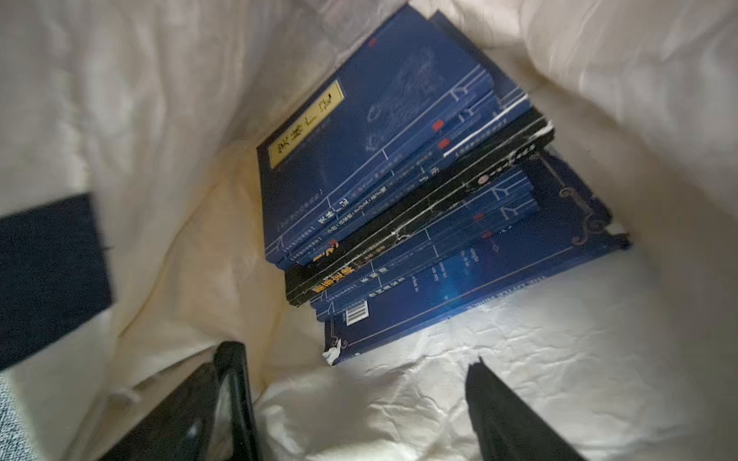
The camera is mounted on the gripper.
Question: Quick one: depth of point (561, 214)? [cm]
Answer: 18.5 cm

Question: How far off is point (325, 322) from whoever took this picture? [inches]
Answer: 9.7 in

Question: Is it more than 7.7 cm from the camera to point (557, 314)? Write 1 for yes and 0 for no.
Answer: 1

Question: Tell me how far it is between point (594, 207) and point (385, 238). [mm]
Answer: 119 mm

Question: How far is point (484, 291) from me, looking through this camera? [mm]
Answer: 196 mm

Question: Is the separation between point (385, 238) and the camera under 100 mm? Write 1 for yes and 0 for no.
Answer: 0

